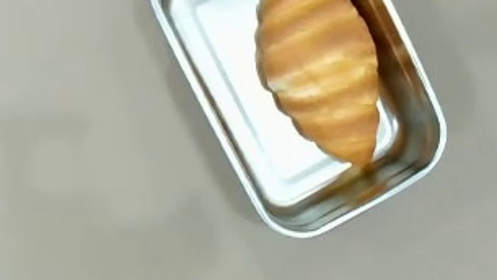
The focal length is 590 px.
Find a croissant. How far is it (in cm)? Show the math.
Location: (316, 52)
Edges: (258, 53), (375, 53)
Size in pixels = 375 - 258 = 117 px
True size: about 7.1 cm
Depth = focal length * true size / size in pixels = 590 * 7.1 / 117 = 35.8 cm
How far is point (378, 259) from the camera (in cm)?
39.9
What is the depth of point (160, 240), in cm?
37.8
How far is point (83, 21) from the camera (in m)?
0.364
